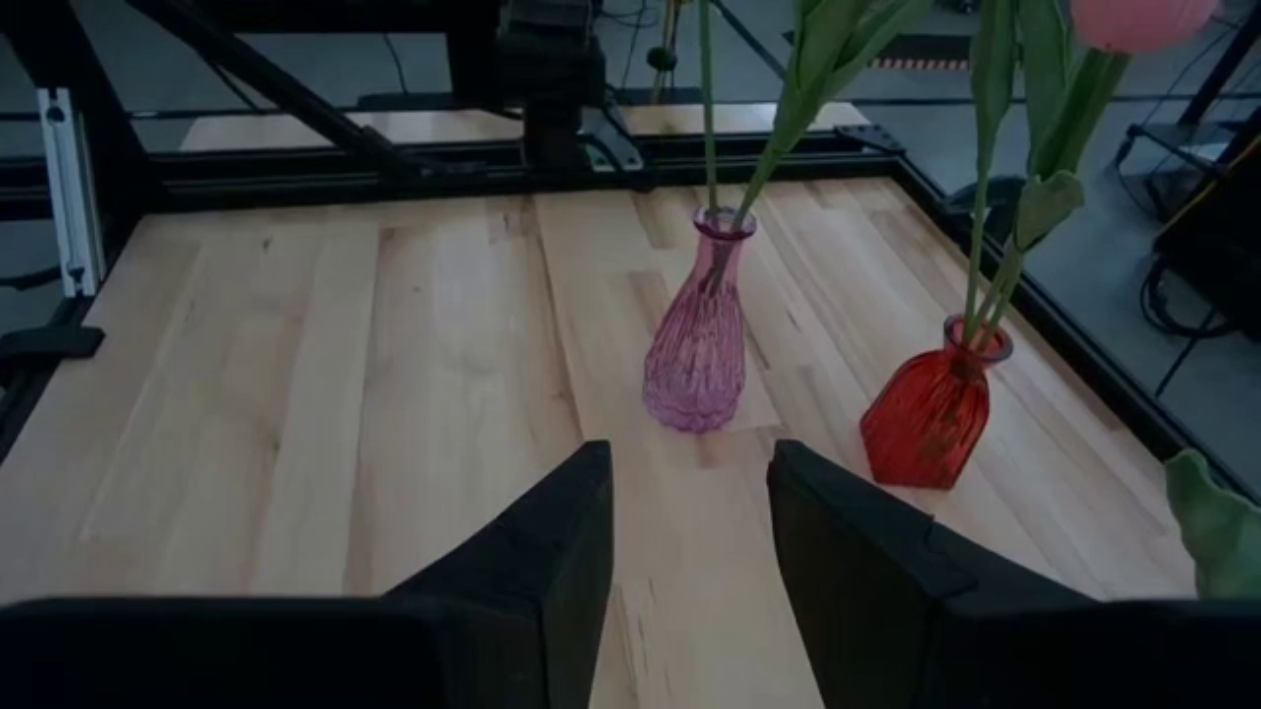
the green leaf at (x=1053, y=197) width, estimated (inches) ... 0.7
the purple vase at (x=694, y=365) depth estimate (inches) ... 15.5
viewer distance to the green leaf at (x=1053, y=197) (inches) ... 8.7
